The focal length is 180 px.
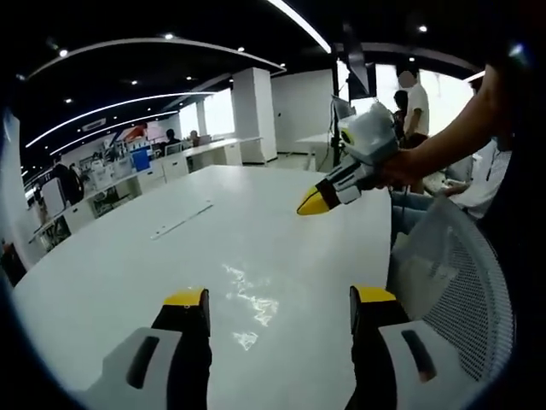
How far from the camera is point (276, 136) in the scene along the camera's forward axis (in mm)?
5101

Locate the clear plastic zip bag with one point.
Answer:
[249, 301]

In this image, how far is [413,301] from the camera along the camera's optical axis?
7.78 inches

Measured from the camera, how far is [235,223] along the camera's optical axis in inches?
20.18

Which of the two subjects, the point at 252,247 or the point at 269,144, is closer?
the point at 252,247

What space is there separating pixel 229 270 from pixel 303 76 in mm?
5227

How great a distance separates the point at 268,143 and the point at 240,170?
3631mm

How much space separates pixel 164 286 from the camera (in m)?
0.293

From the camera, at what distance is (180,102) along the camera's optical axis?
527.9 cm

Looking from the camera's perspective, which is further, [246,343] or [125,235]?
[125,235]

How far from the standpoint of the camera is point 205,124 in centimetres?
560.1

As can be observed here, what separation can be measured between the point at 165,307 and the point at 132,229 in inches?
25.83

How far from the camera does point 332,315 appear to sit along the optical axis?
0.233 metres

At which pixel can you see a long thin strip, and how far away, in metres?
(180, 219), 0.554 metres

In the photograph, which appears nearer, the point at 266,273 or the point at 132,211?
the point at 266,273

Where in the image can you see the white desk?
(111,255)

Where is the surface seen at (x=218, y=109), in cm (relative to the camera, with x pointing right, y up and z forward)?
(-197.3, 317.3, 515.2)

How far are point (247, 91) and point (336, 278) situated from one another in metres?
4.682

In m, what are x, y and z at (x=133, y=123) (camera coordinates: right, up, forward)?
(-5.294, 3.004, 4.479)

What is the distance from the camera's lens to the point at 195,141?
4.015m
